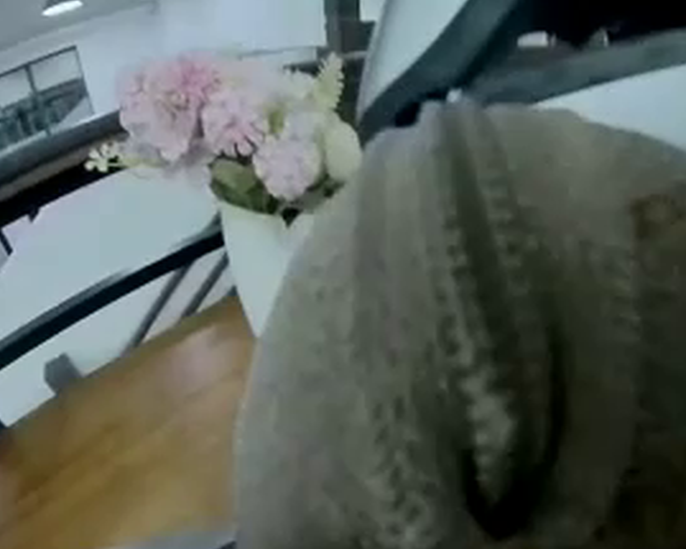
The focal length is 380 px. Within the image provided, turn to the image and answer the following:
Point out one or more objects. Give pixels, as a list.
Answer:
- case [503,432]

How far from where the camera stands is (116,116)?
1.579ft

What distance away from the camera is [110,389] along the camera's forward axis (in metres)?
0.476

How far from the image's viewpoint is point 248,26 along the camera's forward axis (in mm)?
3109

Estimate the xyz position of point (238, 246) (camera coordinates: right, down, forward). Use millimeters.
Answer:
(-98, -27, 369)

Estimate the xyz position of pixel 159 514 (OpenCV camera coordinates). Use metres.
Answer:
(-0.184, 0.220, 0.323)

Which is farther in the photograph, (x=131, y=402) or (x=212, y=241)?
(x=212, y=241)

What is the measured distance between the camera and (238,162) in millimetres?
269

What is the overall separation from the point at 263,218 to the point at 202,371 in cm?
23.5

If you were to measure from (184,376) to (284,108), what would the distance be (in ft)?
1.168

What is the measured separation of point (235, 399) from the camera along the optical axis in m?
0.433

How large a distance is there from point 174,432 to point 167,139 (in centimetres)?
31.0

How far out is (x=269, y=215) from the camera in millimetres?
350

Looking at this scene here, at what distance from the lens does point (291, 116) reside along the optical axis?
263mm

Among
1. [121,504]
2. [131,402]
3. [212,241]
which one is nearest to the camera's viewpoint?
[121,504]

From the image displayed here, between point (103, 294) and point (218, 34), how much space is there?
397.8cm

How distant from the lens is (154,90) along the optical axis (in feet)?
0.830
